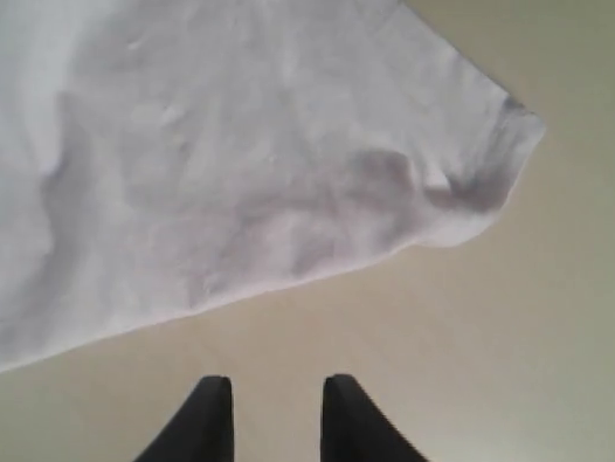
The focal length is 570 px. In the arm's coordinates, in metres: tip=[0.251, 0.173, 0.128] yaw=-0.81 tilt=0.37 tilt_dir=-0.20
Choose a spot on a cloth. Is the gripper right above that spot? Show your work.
Cloth: pixel (124, 164)
Where the gripper would land: (173, 287)
Gap right in the picture ≈ -0.020 m
Gap up in the picture ≈ 0.053 m
Picture right, in the arm's axes = (cos(yaw), sin(yaw)) = (cos(-0.81), sin(-0.81)) = (0.689, -0.724)
Picture up, in the arm's axes = (-sin(yaw), cos(yaw)) = (0.724, 0.689)
Move = gap right × picture right + gap up × picture up = -0.020 × (0.689, -0.724) + 0.053 × (0.724, 0.689) = (0.025, 0.051) m
New position = tip + move = (0.251, 0.173) + (0.025, 0.051) = (0.276, 0.224) m
Distance to move = √(0.025² + 0.051²) = 0.057 m
Lined up (within 0.02 m)? 0.057 ≥ 0.02, so no
